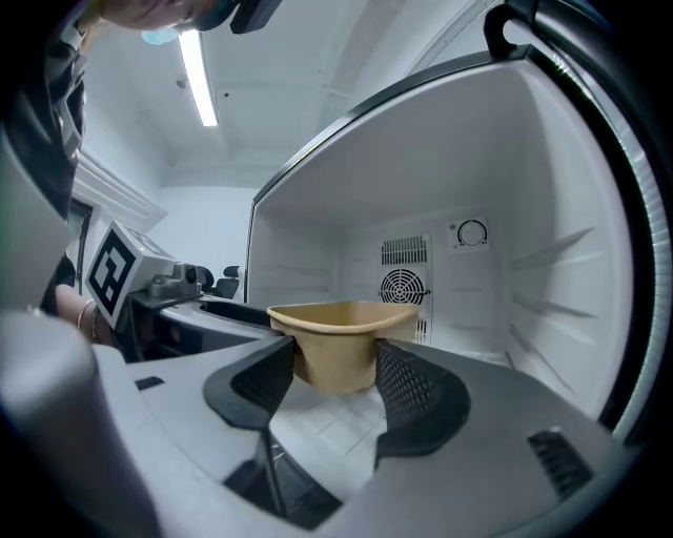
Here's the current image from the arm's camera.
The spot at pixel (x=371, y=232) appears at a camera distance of 33.7 centimeters.
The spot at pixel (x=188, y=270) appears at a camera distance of 13.0 centimeters.
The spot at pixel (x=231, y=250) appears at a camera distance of 217.9 centimeters.
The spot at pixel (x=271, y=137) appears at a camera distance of 223.5 centimeters.
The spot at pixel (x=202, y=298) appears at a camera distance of 13.9 centimeters.
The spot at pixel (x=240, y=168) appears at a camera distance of 231.6 centimeters.
